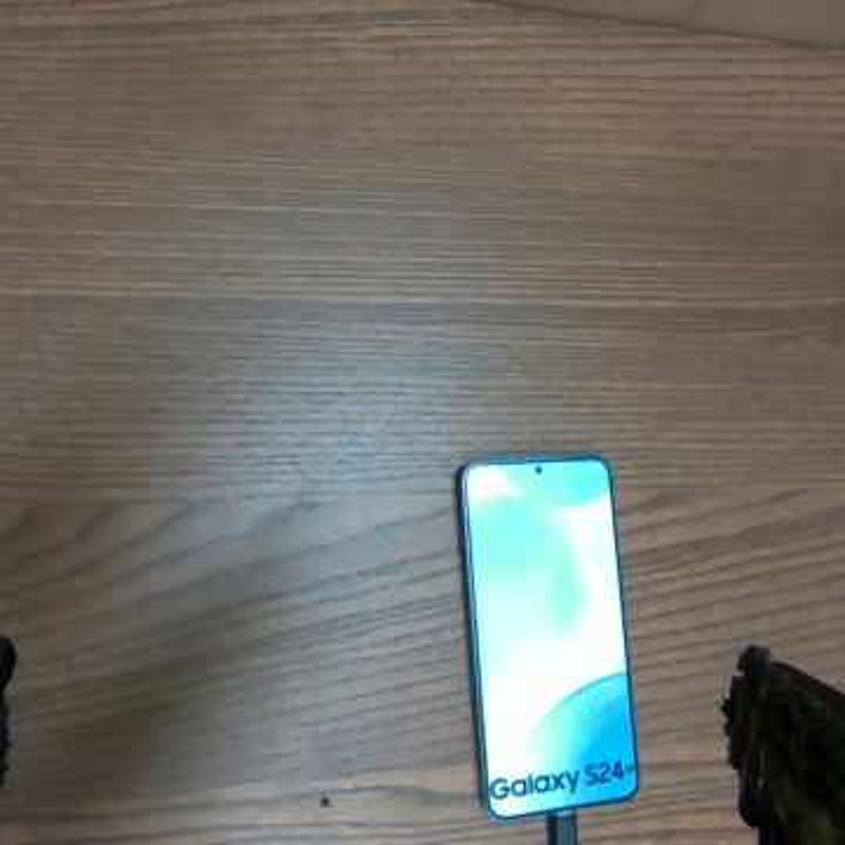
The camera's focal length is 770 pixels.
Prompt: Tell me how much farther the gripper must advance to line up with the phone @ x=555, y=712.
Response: 181mm

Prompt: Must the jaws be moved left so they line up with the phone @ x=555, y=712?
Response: no

